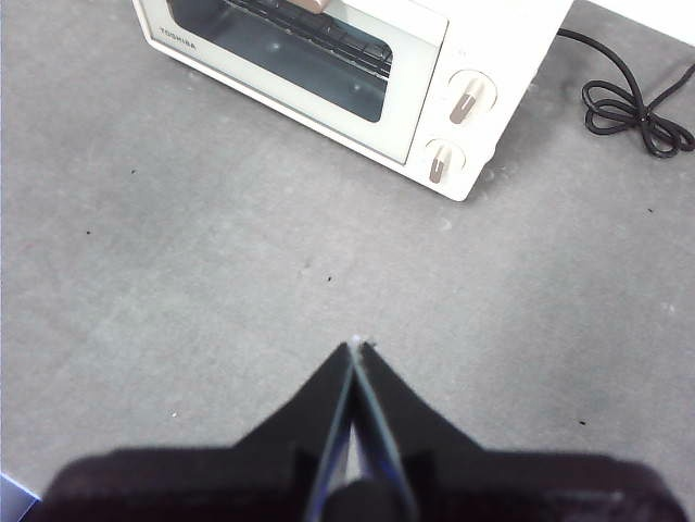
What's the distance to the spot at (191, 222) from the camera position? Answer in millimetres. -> 454
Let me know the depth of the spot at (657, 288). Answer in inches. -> 19
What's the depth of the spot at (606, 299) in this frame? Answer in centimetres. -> 47
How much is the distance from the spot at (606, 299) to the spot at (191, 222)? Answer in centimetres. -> 40
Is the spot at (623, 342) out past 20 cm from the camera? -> Yes
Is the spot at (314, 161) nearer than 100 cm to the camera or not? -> Yes
